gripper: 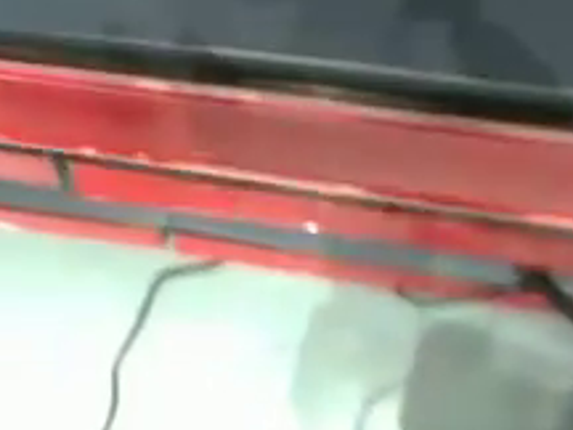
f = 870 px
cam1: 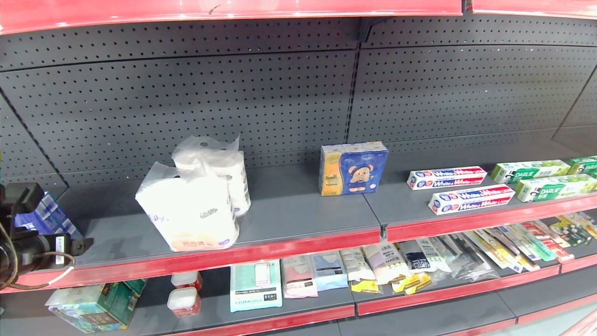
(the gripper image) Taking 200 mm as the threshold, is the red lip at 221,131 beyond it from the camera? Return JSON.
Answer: {"answer": true}
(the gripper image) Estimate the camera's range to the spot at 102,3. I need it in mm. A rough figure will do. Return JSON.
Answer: {"answer_mm": 241}
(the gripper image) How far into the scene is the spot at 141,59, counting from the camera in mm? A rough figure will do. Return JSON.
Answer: {"answer_mm": 239}
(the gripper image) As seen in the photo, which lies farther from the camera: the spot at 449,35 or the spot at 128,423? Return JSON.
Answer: {"answer": "spot at 128,423"}
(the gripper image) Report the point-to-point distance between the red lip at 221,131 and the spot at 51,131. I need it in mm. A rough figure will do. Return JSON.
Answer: {"answer_mm": 56}
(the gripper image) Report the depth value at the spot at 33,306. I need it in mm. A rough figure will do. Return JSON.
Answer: {"answer_mm": 1115}
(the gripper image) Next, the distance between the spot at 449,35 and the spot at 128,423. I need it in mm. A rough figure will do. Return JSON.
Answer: {"answer_mm": 967}
